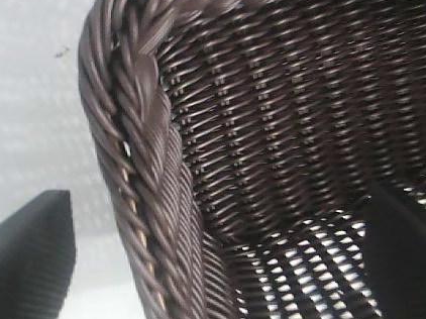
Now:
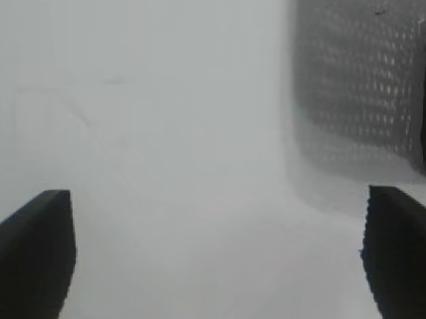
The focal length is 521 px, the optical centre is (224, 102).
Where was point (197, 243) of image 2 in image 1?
out of view
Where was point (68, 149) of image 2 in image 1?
out of view
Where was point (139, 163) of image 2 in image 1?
out of view
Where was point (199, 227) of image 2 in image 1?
out of view
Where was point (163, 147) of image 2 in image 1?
out of view
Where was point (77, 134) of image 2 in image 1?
out of view
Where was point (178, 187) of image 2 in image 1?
out of view
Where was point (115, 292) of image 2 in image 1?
out of view
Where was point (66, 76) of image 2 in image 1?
out of view
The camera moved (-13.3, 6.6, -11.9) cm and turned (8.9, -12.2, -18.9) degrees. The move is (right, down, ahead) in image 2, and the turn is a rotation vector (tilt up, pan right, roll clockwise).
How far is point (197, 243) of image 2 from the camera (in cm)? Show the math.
Same point in image 1: out of view, so can't triangulate
Estimated depth ≈ 37.9 cm
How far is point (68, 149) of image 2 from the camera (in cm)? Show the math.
Same point in image 1: out of view, so can't triangulate
Estimated depth ≈ 36.8 cm
